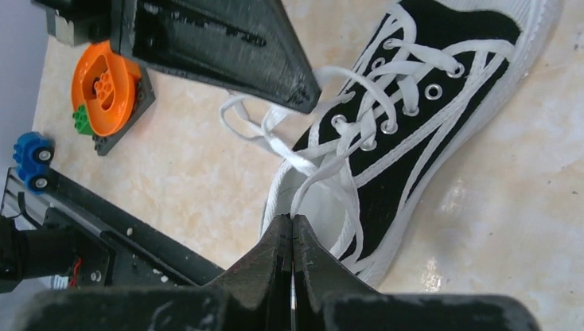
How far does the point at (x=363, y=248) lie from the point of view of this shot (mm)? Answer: 188mm
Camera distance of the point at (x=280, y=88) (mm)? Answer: 153mm
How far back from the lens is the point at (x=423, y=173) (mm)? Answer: 187mm
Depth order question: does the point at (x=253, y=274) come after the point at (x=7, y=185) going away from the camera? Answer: no
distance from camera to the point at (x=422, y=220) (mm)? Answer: 227mm
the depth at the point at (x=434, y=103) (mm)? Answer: 176mm
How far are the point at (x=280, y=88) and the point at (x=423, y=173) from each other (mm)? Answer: 93mm
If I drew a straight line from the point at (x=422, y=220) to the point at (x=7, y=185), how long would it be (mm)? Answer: 770mm
